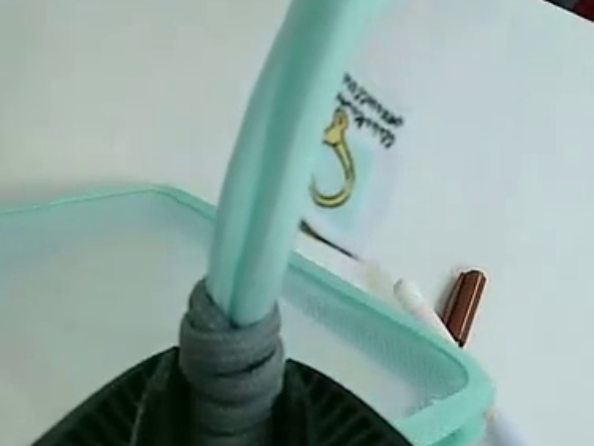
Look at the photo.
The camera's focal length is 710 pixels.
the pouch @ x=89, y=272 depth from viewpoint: 337 mm
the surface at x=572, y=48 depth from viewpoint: 460 mm
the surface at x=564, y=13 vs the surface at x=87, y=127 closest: the surface at x=87, y=127
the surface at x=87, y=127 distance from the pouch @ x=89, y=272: 74 mm
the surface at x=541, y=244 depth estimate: 410 mm
